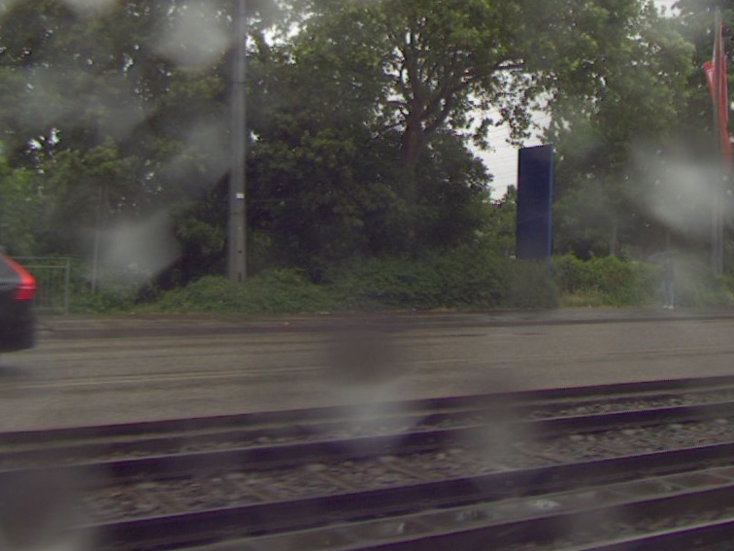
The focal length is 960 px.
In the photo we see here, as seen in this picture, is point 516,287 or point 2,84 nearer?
point 2,84

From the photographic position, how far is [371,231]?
28.7 metres

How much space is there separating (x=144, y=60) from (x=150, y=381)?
16.0 m

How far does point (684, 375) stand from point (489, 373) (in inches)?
101

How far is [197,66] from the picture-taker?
23024mm

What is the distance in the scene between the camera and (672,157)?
40.5 m

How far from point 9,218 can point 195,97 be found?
5123 mm

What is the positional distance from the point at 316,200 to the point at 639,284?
1260cm

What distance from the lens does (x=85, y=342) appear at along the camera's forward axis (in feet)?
39.1

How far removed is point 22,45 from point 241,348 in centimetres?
1420

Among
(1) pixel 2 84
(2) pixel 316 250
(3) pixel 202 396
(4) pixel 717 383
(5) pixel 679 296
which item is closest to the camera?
(3) pixel 202 396

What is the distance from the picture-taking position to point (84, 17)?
2226 centimetres

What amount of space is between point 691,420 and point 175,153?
50.5 ft

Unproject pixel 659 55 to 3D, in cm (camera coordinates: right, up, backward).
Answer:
(783, 566, -2569)

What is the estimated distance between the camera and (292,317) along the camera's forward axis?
77.5 ft

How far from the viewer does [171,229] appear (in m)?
27.7

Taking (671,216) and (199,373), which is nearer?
(199,373)

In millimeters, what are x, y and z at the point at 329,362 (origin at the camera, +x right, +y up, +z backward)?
(-533, -1177, -13449)

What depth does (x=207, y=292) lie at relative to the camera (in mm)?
22858

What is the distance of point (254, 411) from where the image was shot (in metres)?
8.24

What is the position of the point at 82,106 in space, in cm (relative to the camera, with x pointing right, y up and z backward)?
(-688, 391, -2274)

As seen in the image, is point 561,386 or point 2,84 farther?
point 2,84

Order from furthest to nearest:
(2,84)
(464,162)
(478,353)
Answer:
1. (464,162)
2. (2,84)
3. (478,353)
